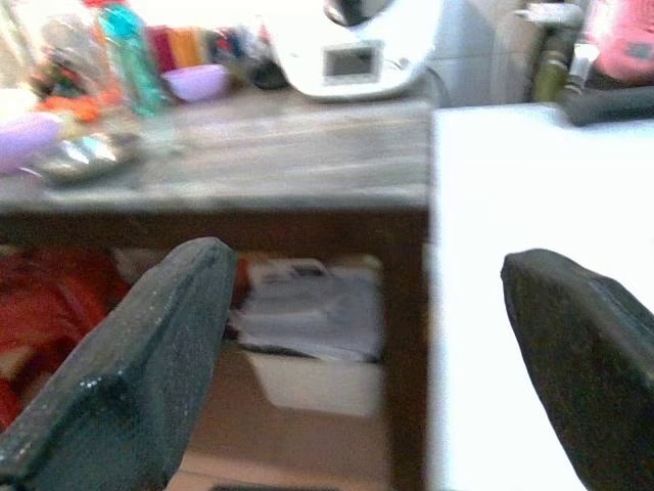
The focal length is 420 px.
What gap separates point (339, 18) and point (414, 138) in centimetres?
36.6

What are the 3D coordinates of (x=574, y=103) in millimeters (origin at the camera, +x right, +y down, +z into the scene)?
(309, -168, 508)

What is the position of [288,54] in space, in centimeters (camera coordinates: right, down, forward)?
(-6.8, -34.7, 77.5)

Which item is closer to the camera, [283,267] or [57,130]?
[57,130]

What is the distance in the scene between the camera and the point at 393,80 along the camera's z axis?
2.305ft

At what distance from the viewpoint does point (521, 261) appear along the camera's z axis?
94mm

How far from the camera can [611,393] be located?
6.4 cm

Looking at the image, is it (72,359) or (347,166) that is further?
(347,166)

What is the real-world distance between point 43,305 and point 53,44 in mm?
698

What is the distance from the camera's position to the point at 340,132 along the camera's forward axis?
0.588 meters

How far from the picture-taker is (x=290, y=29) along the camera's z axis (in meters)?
0.783

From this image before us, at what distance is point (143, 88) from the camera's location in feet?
2.790

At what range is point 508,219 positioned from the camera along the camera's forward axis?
336mm

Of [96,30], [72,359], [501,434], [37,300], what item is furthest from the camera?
[96,30]

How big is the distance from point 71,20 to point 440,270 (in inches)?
46.87

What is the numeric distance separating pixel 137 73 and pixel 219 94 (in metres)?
0.174

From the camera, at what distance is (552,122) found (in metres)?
0.544

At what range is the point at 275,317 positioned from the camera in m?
0.942

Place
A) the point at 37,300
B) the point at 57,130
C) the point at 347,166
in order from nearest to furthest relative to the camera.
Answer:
the point at 347,166
the point at 57,130
the point at 37,300

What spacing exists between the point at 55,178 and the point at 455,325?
52.2 cm

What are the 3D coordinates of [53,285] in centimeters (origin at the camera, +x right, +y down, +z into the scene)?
(-55.1, 9.3, 83.9)

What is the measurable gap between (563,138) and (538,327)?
1.599 feet

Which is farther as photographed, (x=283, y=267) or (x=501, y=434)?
(x=283, y=267)
